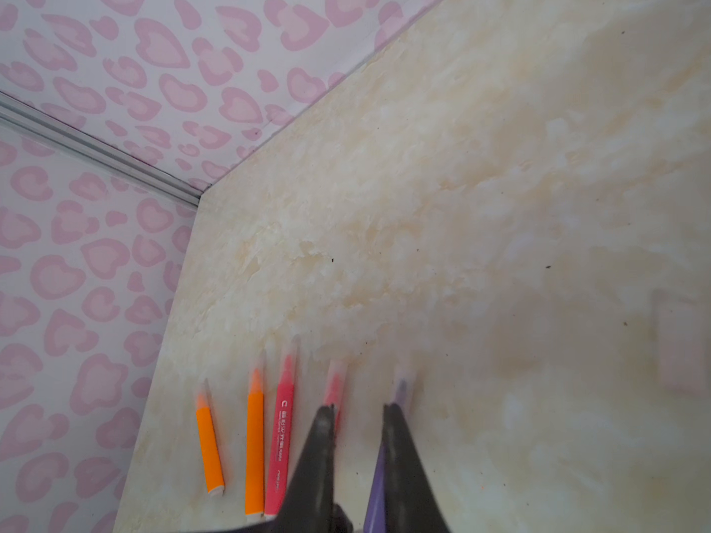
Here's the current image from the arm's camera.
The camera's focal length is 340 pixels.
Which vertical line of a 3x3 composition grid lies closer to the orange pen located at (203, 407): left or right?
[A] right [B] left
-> [B]
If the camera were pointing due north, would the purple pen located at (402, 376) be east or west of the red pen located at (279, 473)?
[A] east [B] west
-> [A]
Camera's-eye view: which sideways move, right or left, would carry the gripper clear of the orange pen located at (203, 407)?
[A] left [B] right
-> [B]
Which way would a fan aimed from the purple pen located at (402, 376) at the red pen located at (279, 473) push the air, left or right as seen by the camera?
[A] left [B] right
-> [A]
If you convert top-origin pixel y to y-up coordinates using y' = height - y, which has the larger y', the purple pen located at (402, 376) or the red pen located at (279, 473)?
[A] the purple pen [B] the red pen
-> [A]
